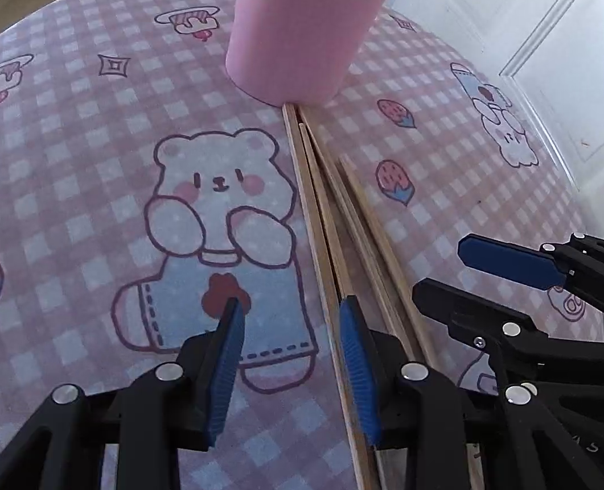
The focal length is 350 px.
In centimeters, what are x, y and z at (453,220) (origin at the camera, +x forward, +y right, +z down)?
(20.7, 9.5, -1.4)

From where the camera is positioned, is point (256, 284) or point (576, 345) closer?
point (576, 345)

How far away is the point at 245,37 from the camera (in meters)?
0.173

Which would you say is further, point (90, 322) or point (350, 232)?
point (350, 232)

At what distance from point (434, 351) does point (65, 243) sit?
0.182 metres

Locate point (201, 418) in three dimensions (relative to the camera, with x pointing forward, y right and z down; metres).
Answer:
(0.069, -0.022, 0.039)

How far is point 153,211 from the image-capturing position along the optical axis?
0.496 ft

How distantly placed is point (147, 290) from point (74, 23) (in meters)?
0.222

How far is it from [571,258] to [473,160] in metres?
0.131

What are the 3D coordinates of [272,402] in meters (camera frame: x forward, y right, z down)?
(0.133, -0.011, 0.065)

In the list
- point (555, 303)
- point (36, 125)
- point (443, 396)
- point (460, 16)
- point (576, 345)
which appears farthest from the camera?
point (460, 16)

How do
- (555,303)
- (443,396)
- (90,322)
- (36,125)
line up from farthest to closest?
(555,303) > (36,125) > (90,322) > (443,396)

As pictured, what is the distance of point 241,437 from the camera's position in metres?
0.123

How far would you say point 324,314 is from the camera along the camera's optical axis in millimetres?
156

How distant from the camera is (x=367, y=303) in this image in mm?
164

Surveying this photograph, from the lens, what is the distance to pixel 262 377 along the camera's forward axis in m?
0.136

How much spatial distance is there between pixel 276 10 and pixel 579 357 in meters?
0.199

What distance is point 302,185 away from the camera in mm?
177

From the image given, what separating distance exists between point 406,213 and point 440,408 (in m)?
0.144

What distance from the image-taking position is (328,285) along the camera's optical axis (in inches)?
6.31

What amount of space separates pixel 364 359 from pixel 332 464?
0.245 feet

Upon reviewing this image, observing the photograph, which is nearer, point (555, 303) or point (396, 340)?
point (396, 340)

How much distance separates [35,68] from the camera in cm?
16.1
